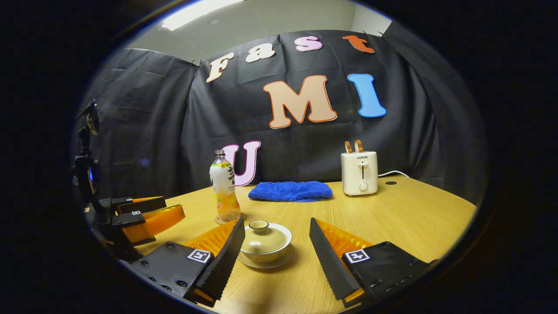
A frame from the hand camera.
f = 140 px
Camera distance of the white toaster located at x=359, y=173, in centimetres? Approx. 41.5 centimeters
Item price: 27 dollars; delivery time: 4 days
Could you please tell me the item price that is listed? The listed item price is 27 dollars.
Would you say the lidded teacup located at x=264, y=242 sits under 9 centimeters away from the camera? No
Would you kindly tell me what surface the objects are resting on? They are resting on a light wooden table.
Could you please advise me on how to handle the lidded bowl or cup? Grip gently and keep the lid steady.
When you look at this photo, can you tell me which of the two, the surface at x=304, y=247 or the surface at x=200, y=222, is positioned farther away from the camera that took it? The surface at x=200, y=222
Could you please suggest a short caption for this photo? Robot gripper at a tabletop scene
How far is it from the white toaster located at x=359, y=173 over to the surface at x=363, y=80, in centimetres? Approx. 62.3 centimeters
